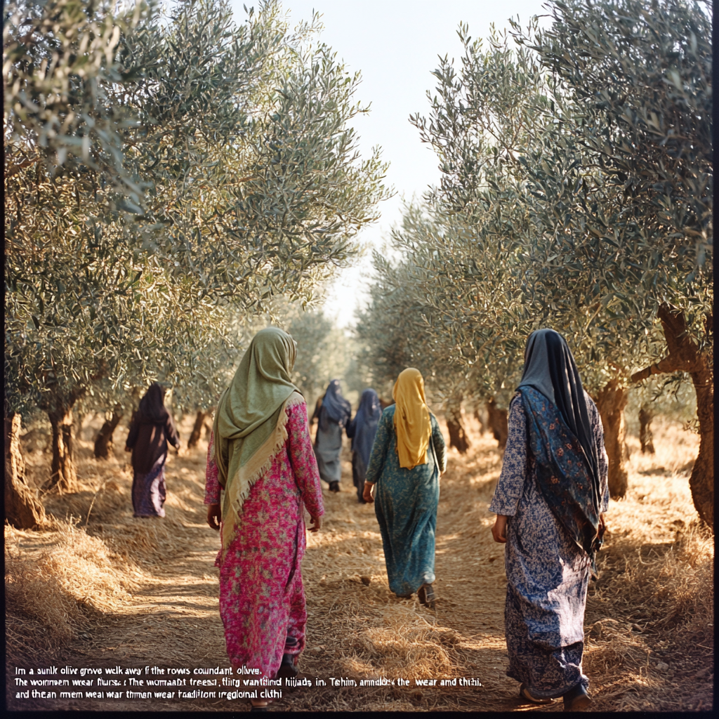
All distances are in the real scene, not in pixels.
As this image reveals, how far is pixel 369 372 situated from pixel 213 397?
9.40 m

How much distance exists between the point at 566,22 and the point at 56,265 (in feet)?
15.5

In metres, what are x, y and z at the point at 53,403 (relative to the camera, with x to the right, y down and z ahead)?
(-4.59, 0.66, 9.24)

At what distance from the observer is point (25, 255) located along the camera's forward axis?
5172 millimetres

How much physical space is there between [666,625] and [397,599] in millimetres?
2390

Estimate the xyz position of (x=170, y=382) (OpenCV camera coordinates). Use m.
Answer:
(-2.32, 0.28, 7.57)

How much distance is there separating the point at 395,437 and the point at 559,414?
2.61 m

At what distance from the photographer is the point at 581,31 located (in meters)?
4.92

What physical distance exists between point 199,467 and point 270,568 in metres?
13.3

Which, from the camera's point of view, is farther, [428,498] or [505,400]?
[505,400]

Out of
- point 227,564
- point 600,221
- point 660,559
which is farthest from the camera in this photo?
point 660,559

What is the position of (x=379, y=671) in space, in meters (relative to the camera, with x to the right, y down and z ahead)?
(0.14, 2.21, 4.36)

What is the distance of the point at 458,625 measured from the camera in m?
5.48

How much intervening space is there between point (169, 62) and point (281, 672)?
483cm

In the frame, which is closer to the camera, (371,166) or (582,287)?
(582,287)

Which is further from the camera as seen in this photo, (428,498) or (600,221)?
(428,498)

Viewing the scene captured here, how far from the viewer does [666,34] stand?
4324mm

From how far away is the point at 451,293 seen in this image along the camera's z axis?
730 centimetres

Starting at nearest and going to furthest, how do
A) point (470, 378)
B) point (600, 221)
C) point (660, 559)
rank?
point (600, 221) < point (660, 559) < point (470, 378)

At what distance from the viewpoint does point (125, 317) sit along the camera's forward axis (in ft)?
18.6

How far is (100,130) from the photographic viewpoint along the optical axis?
3.28 m

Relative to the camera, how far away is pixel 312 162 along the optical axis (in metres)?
5.62

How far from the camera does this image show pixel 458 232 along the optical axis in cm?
692
